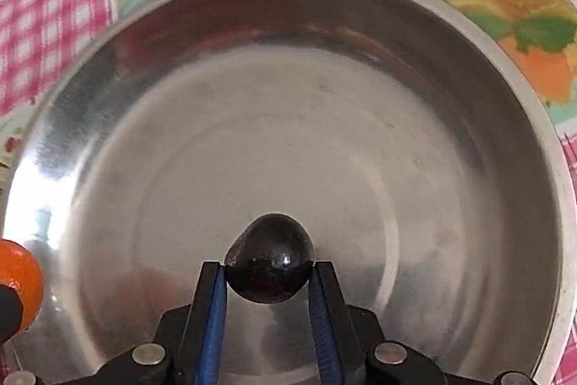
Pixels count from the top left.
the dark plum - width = 0.02 m.
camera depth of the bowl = 0.16 m.
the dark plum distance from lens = 0.11 m.
